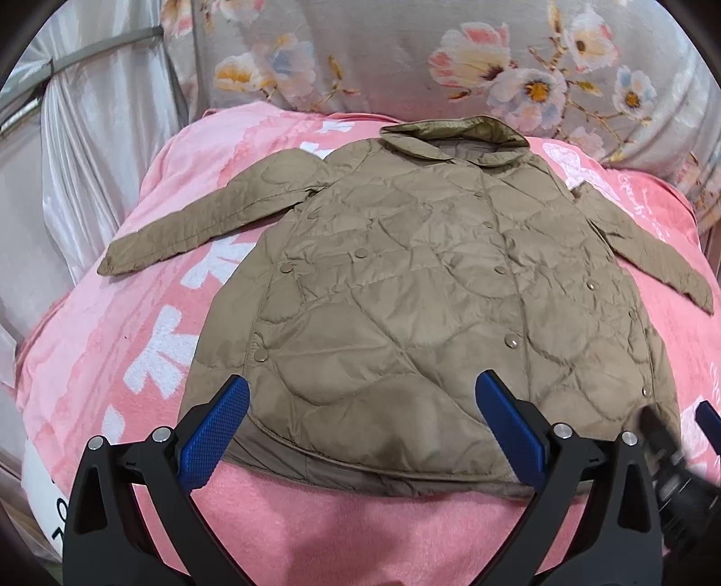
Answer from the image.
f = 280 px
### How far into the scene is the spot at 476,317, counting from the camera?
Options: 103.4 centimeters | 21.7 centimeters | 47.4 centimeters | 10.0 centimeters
21.7 centimeters

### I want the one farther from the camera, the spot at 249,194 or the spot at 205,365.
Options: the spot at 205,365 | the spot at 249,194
the spot at 249,194

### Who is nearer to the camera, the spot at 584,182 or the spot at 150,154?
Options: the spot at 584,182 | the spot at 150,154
the spot at 584,182

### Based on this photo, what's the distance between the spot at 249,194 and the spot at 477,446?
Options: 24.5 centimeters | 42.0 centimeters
42.0 centimeters

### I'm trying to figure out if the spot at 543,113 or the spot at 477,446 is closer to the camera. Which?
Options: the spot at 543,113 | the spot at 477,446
the spot at 477,446

